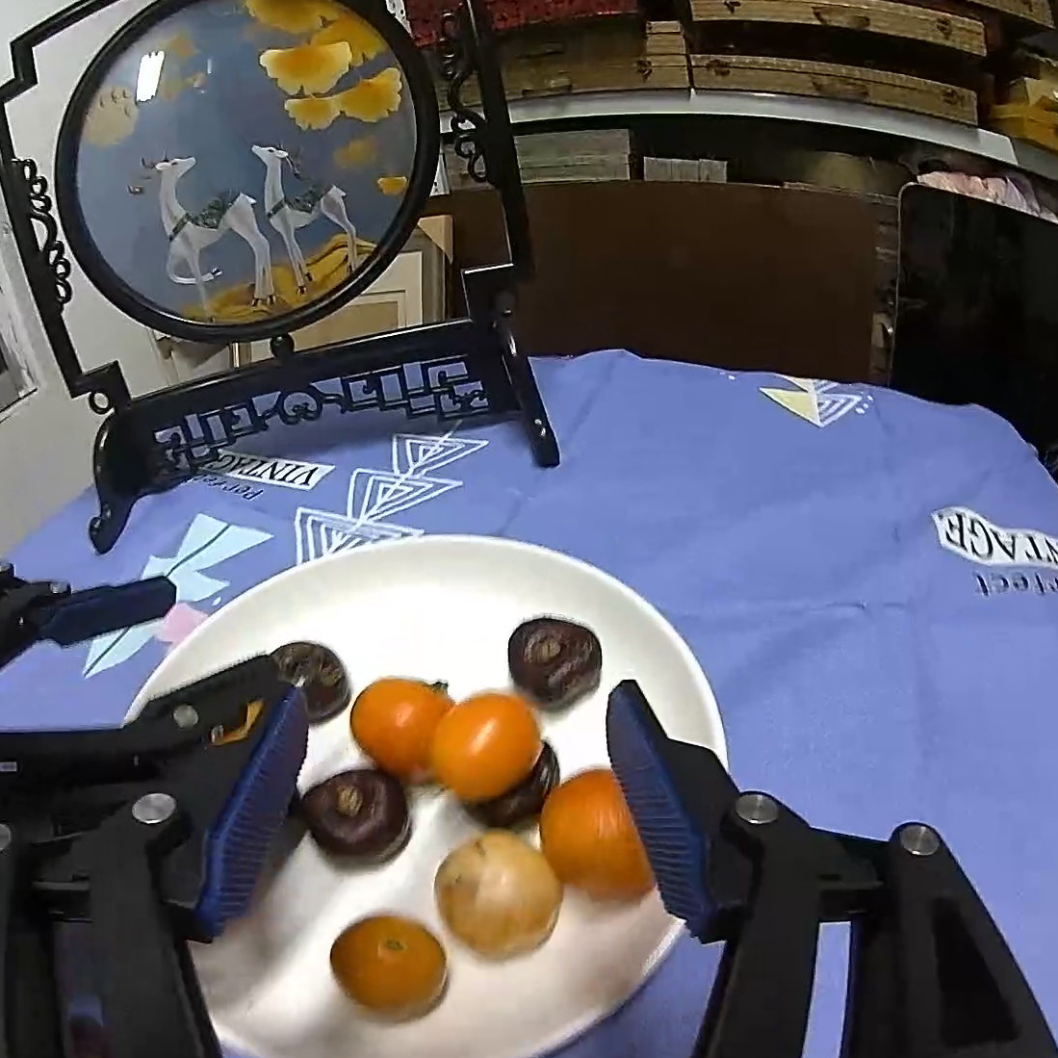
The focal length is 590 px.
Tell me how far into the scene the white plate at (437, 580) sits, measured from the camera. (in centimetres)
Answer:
30.8 centimetres
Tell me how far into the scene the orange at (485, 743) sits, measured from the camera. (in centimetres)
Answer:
17.7 centimetres
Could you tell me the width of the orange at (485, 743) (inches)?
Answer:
1.5 inches
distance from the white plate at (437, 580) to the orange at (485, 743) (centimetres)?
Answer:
13.9 centimetres
